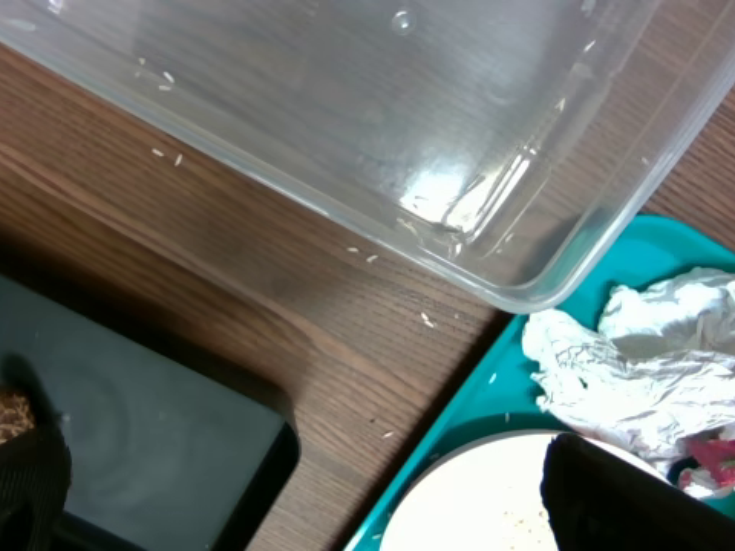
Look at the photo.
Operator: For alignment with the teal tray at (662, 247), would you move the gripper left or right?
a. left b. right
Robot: b. right
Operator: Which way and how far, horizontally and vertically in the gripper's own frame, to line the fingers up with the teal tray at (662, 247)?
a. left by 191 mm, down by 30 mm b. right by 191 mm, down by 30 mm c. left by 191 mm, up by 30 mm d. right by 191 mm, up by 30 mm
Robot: b. right by 191 mm, down by 30 mm
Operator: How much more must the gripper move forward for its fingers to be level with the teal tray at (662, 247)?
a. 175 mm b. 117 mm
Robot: a. 175 mm
